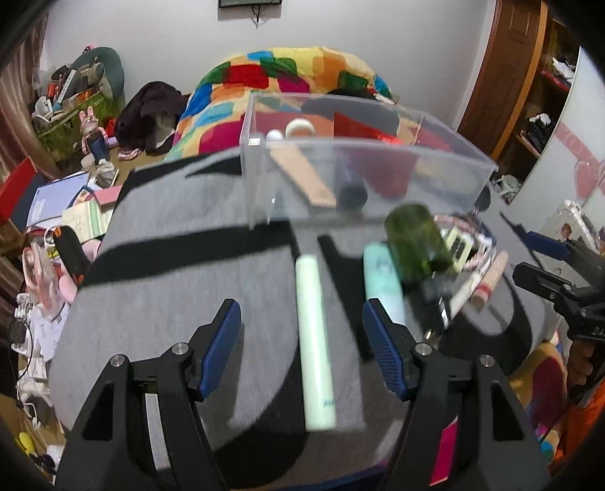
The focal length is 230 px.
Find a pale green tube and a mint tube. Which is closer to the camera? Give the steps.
Pale green tube: pixel (313, 339), depth ≈ 12.0 cm
Mint tube: pixel (382, 280), depth ≈ 14.5 cm
Compare the depths: 12.0 < 14.5
Answer: pale green tube
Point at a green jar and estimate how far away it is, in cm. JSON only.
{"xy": [415, 242], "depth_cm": 14.1}
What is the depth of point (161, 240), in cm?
16.7
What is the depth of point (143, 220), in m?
0.181
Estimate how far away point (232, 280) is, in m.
0.154
